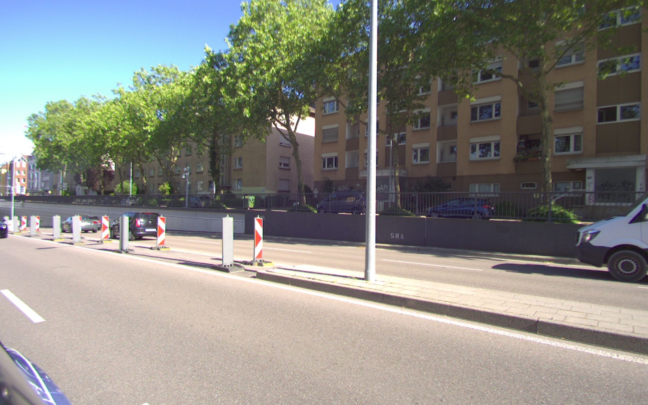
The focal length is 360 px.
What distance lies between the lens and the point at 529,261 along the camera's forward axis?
11.1 m

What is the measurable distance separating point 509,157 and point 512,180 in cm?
154

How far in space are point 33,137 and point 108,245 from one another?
6414 centimetres

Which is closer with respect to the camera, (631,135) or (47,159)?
(631,135)

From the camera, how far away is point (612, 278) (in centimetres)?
799

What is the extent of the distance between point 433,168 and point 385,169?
380 centimetres

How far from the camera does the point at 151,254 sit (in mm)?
11354

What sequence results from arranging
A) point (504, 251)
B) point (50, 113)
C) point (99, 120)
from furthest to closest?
point (50, 113), point (99, 120), point (504, 251)

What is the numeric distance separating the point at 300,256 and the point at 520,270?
6.28 m

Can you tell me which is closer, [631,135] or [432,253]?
[432,253]

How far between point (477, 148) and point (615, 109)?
30.0 feet

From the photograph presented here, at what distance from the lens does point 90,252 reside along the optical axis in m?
12.3

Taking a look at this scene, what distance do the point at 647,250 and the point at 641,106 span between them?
1812 centimetres

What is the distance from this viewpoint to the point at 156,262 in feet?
31.1

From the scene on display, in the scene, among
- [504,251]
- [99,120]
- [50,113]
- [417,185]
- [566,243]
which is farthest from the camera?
[50,113]

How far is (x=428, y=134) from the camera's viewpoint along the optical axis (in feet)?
93.7

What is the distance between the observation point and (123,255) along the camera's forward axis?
1131 centimetres

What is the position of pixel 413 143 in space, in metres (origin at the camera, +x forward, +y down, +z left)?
(29.55, -4.80, -7.40)

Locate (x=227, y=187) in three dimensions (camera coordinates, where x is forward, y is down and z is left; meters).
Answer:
(46.23, -1.95, 12.56)

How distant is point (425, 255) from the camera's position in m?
12.4

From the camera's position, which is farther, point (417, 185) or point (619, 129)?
point (417, 185)

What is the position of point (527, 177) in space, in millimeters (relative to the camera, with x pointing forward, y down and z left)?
(24035, -1652, -13653)

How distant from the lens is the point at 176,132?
119 feet
